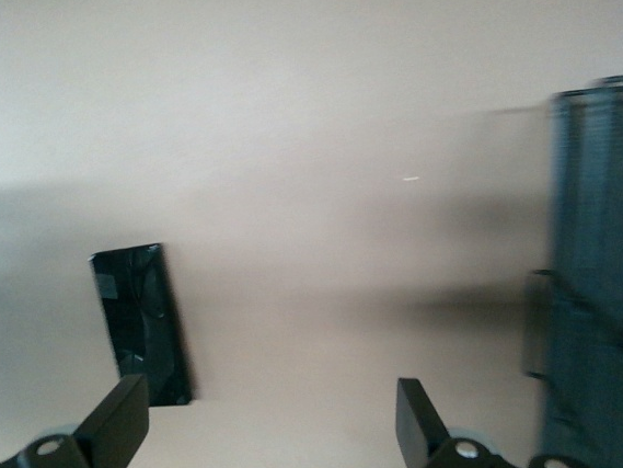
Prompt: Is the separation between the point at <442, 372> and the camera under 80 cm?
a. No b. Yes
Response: b

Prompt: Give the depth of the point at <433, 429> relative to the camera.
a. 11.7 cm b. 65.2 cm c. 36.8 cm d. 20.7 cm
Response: a

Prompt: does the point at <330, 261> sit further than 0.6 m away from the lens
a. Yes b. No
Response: b

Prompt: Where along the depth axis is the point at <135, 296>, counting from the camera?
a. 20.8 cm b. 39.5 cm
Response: b

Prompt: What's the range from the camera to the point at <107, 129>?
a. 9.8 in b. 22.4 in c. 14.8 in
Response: c

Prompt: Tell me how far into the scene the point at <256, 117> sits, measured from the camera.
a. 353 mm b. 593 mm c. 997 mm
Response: a

